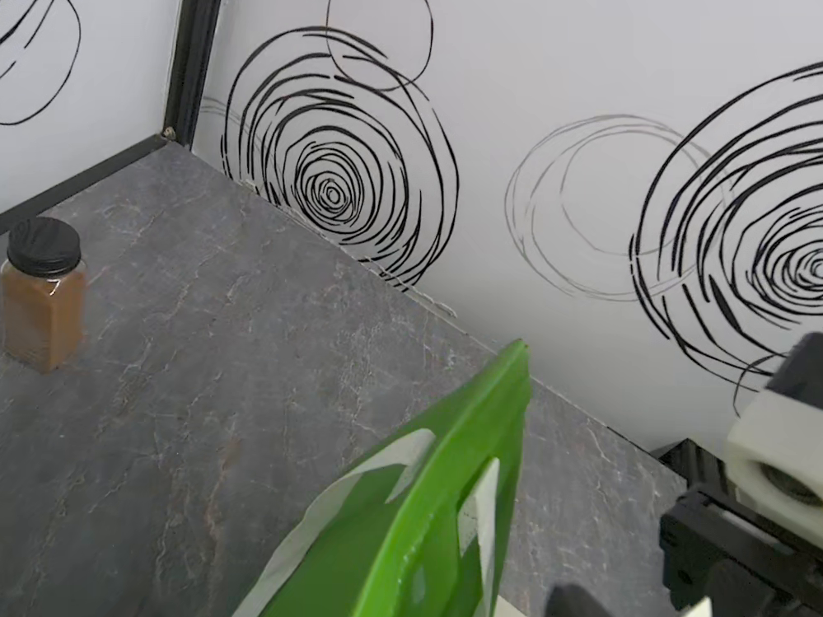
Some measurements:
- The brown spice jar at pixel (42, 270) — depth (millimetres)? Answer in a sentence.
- From where the picture was taken, the brown spice jar at pixel (42, 270) is about 360 mm away.
